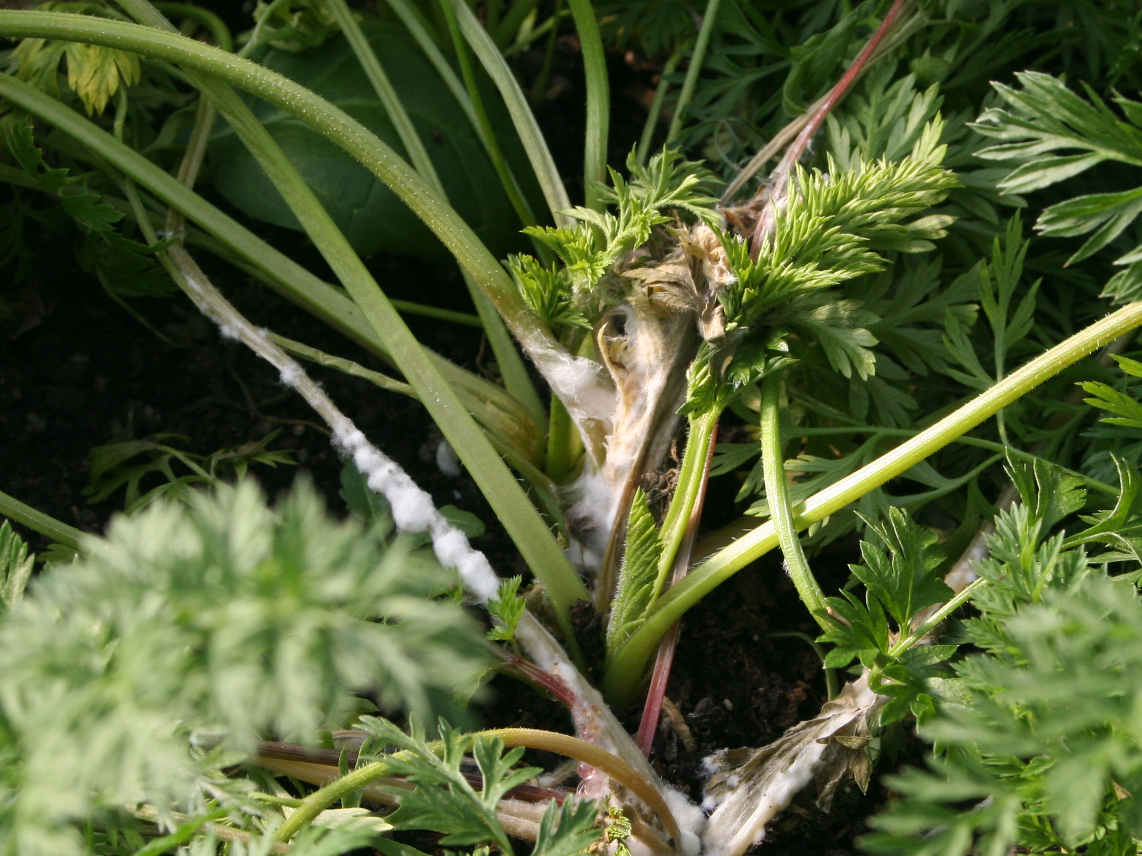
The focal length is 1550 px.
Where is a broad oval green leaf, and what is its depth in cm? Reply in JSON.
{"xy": [355, 180], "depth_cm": 27.1}
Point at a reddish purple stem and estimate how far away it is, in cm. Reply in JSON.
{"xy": [837, 98], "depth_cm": 24.3}
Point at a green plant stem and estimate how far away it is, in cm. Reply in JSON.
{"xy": [301, 204], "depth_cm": 24.0}
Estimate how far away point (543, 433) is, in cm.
26.3
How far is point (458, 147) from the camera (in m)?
0.28
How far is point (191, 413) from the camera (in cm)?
27.2
